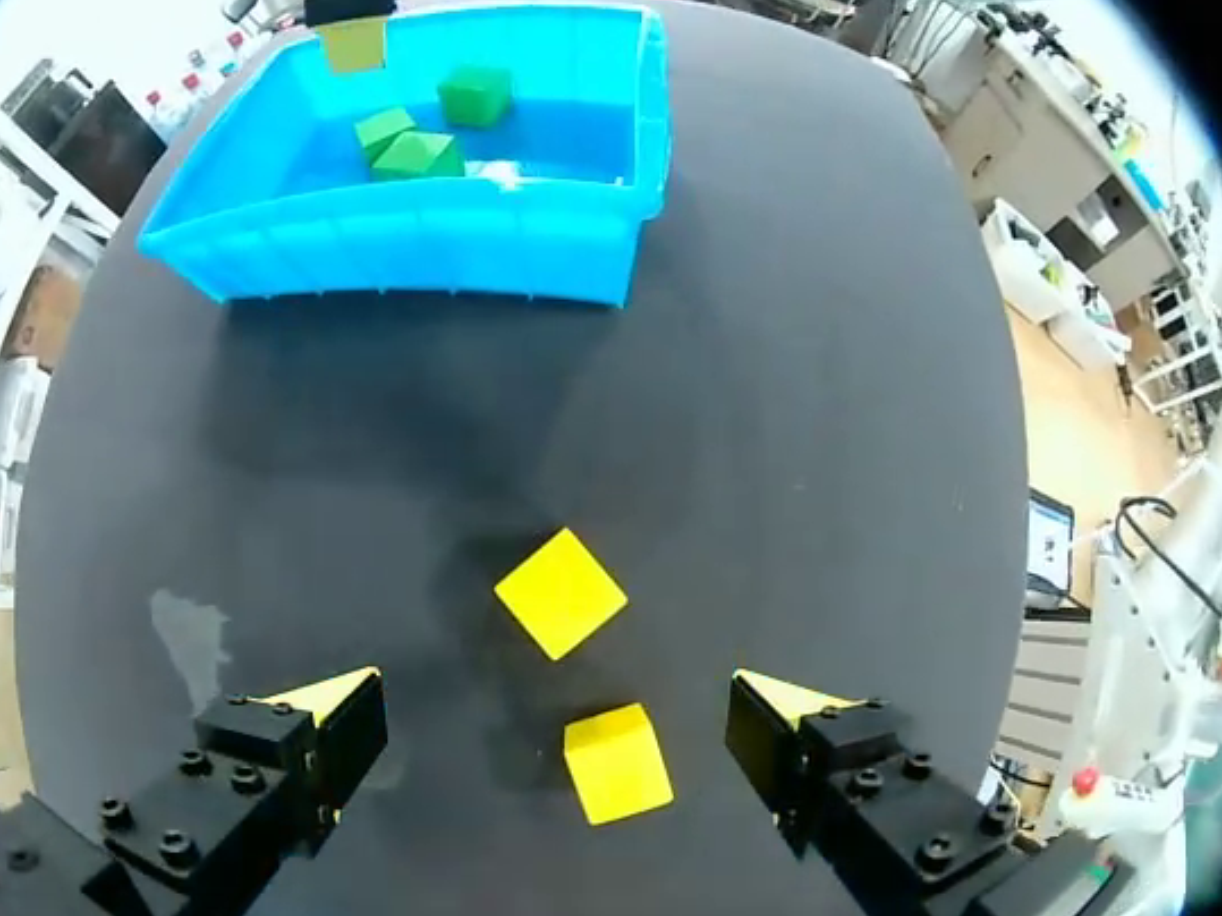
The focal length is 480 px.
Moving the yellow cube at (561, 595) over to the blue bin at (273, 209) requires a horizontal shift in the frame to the left.
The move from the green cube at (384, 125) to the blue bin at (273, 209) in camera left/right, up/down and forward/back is 2cm to the left, 8cm down and 5cm back.
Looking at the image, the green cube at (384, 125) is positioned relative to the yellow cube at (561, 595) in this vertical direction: up.
